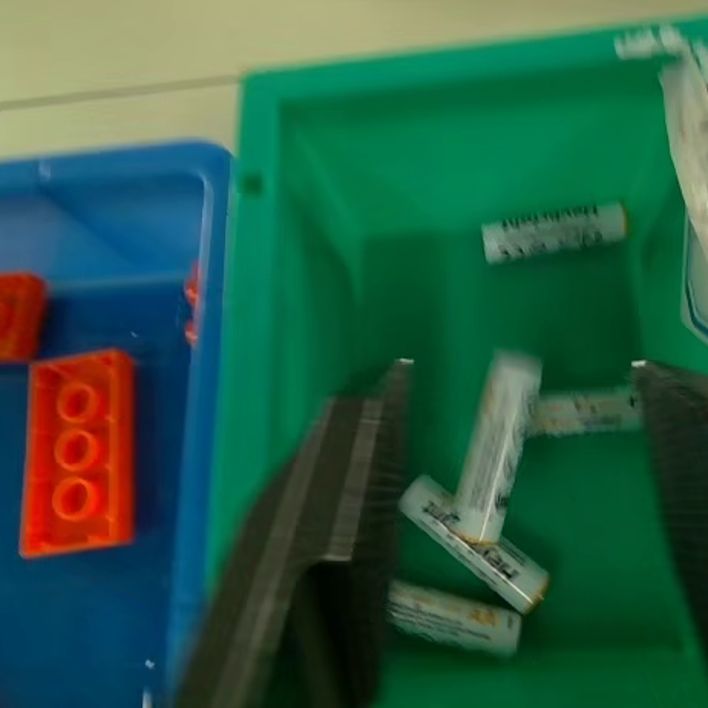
object length the white label at pixel [553, 232]: 5 centimetres
the battery at pixel [512, 385] tip-to-tip length: 6 centimetres
the white label at pixel [553, 232] to the battery at pixel [512, 385] dist: 6 centimetres
distance from camera to the white label at pixel [553, 232]: 22 centimetres
the battery at pixel [512, 385] depth: 19 centimetres
